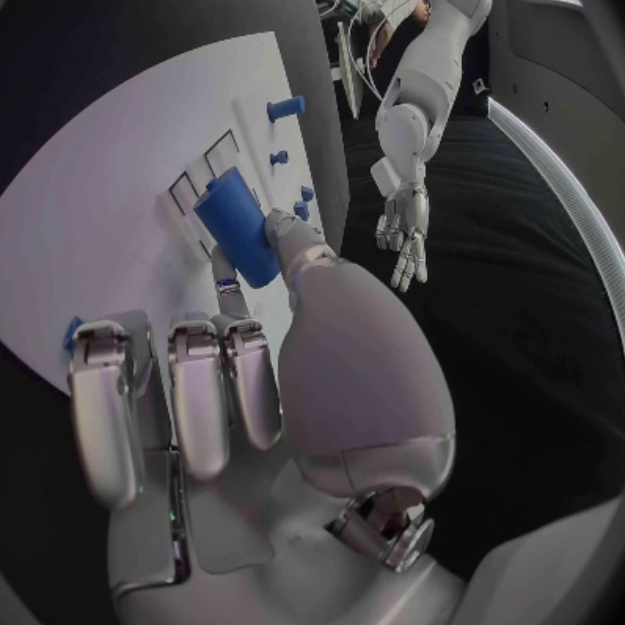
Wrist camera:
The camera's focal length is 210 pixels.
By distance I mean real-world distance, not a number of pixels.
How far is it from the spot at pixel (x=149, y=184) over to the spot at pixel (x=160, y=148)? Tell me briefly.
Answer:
Around 2.3cm, point to point.
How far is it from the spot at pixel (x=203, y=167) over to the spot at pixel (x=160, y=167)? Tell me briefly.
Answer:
Around 3.7cm, point to point.
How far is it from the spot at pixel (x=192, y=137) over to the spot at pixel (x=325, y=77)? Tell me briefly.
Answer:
Around 54.0cm, point to point.
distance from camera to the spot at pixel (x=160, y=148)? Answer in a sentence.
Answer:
The depth is 10.0cm.
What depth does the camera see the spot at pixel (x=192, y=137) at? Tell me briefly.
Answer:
Roughly 12.1cm.
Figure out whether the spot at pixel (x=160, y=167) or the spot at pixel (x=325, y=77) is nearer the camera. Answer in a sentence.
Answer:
The spot at pixel (x=160, y=167) is nearer.
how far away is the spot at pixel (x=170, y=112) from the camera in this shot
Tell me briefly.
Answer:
Maybe 9.9cm.
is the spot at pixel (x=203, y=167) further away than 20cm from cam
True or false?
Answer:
false
